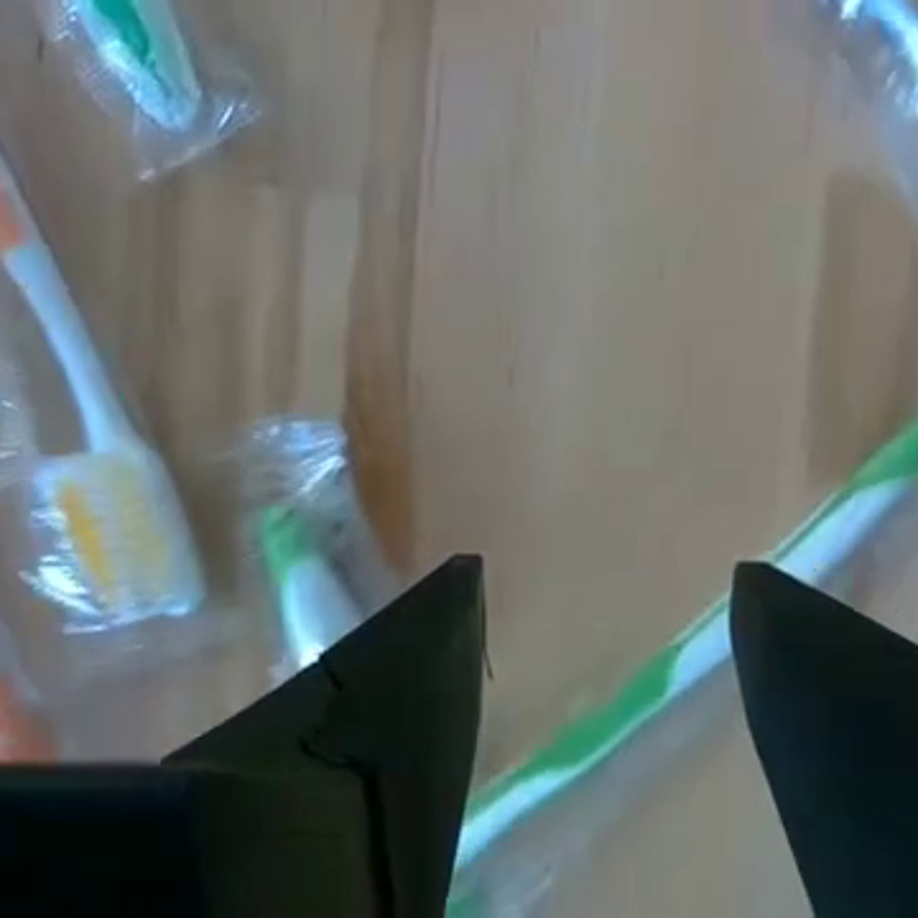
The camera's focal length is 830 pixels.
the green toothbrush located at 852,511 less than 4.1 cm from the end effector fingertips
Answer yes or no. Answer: no
